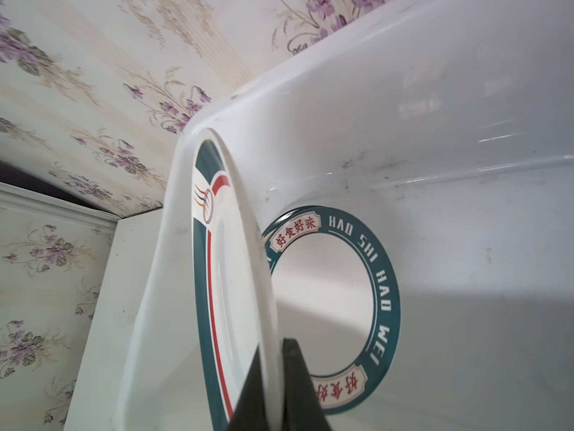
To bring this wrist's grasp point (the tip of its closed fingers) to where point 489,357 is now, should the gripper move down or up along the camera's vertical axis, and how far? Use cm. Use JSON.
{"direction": "down", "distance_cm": 5.4}

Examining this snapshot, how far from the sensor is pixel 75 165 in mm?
504

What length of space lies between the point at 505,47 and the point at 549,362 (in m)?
0.207

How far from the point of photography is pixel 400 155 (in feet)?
0.890

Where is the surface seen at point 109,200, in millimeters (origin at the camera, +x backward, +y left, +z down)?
(-630, 486, -39)

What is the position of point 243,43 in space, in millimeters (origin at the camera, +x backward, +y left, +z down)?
(-245, 46, -166)

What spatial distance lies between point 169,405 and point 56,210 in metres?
0.655

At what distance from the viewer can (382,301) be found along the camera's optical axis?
22.7 centimetres

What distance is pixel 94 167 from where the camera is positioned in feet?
1.640

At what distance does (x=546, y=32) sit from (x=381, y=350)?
238 mm

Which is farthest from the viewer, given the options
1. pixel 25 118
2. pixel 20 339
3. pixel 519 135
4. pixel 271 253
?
pixel 20 339

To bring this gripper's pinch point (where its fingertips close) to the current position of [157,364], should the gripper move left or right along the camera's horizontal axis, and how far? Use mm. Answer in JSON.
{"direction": "left", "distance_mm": 120}

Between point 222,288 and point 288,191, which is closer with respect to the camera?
point 222,288

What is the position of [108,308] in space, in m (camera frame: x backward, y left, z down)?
(-0.575, 0.447, 0.217)

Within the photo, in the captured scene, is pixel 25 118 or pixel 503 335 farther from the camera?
pixel 25 118

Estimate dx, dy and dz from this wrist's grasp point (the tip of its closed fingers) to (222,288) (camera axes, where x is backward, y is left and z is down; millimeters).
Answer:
(-89, 44, 3)

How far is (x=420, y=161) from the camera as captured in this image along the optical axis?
0.263 m

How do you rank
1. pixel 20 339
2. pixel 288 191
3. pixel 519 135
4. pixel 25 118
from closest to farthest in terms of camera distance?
pixel 519 135, pixel 288 191, pixel 25 118, pixel 20 339

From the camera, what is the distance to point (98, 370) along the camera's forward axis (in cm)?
52.2

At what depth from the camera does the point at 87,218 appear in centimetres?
66.3

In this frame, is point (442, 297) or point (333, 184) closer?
point (442, 297)

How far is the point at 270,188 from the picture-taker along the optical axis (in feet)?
1.196

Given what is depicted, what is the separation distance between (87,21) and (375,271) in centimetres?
37.8

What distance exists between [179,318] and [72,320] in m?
0.618

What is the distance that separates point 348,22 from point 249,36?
0.095m

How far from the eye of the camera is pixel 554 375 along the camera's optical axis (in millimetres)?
180

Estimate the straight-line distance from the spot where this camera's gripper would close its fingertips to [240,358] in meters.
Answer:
0.080
